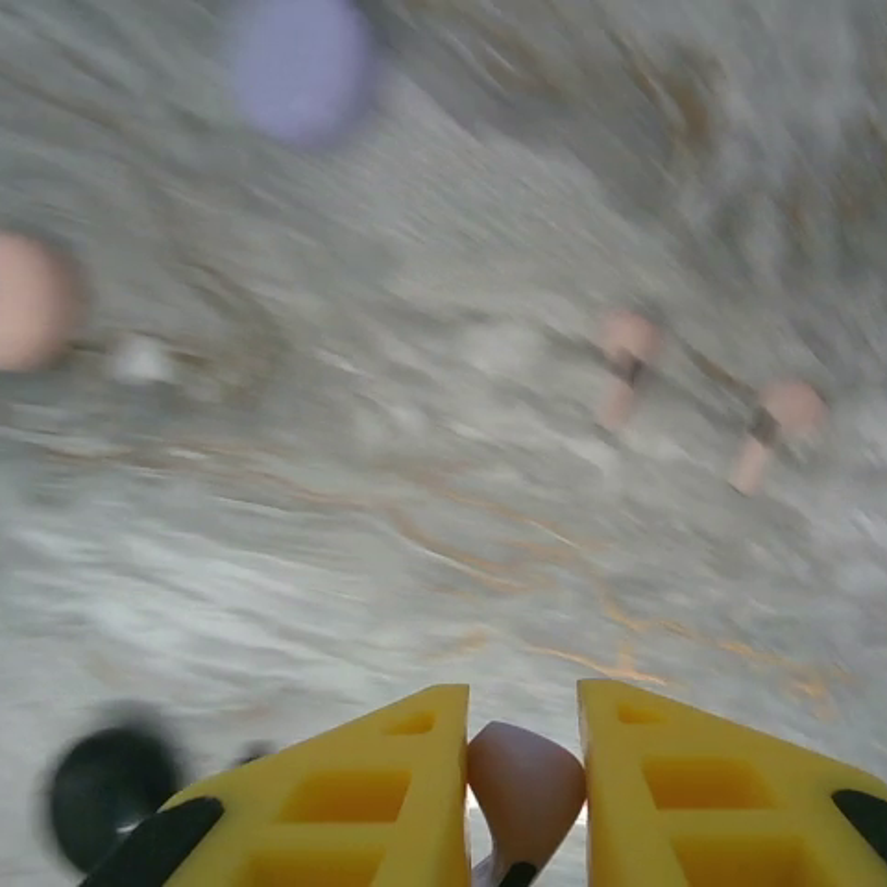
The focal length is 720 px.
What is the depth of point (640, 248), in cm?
20.7
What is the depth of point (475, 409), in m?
0.220
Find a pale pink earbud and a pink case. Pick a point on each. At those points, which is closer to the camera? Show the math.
Pale pink earbud: at (525, 786), depth ≈ 8.9 cm
Pink case: at (2, 296), depth ≈ 24.7 cm
Compare the depths: 8.9 < 24.7
Closer: pale pink earbud
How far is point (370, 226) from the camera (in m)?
0.230
